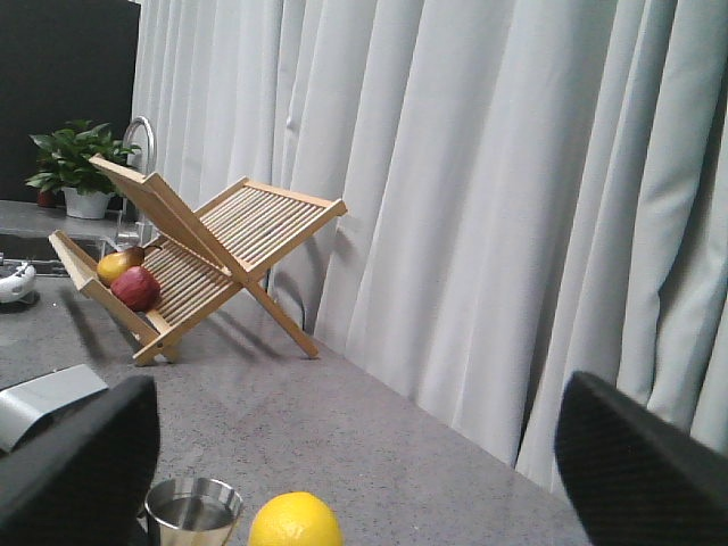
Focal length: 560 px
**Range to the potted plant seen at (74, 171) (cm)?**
191.9cm

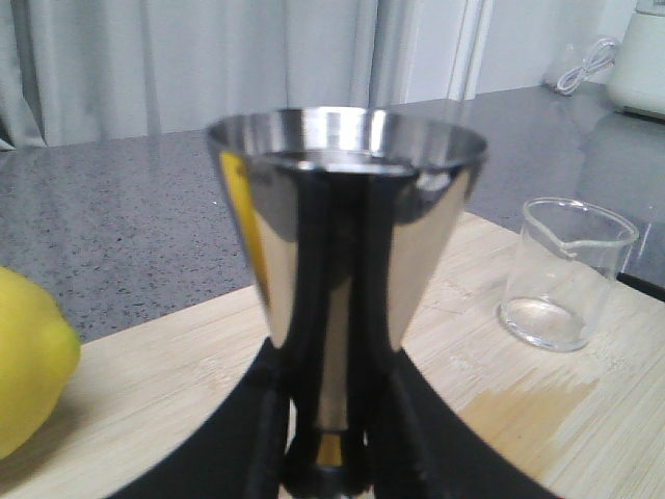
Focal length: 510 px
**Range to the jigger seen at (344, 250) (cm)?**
7.1cm

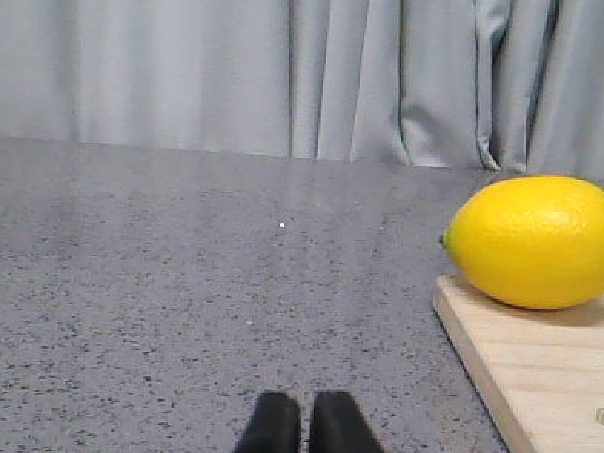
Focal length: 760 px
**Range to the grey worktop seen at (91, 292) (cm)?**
39.9cm

